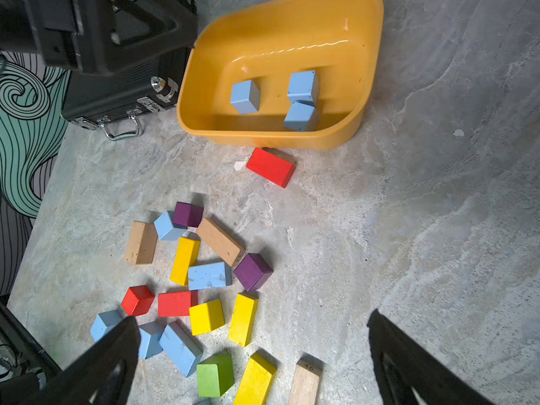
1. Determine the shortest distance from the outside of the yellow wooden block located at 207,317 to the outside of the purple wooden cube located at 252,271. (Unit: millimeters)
49 mm
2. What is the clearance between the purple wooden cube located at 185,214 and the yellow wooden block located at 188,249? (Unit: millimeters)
16 mm
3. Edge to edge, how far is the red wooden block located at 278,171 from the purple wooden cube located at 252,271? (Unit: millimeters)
82 mm
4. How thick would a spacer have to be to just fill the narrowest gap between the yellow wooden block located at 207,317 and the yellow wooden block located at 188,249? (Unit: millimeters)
38 mm
